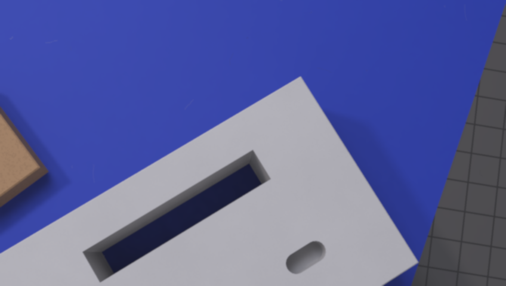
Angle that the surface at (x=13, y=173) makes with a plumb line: 90°
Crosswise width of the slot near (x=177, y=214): 0.018 meters
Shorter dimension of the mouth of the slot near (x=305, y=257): 0.011 meters
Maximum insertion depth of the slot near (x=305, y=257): 0.014 meters
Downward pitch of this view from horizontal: 81°
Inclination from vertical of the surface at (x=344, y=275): 90°
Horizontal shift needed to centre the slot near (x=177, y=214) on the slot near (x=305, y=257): 0.068 meters
